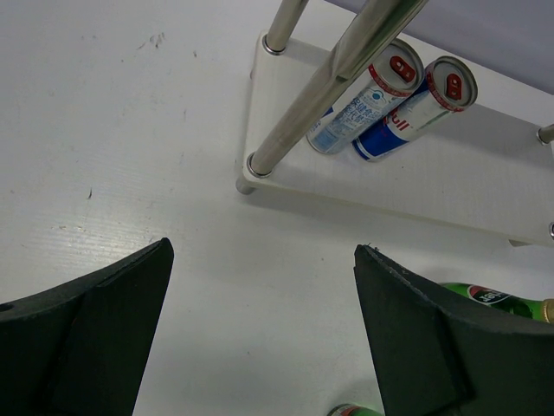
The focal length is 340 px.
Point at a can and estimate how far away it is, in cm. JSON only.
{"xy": [447, 91], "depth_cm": 29.5}
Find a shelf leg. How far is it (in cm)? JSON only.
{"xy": [382, 19], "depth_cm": 16.5}
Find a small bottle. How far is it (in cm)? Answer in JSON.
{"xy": [535, 309], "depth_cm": 30.9}
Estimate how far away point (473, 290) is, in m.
0.37
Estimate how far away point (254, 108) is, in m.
0.37
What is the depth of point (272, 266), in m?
0.41
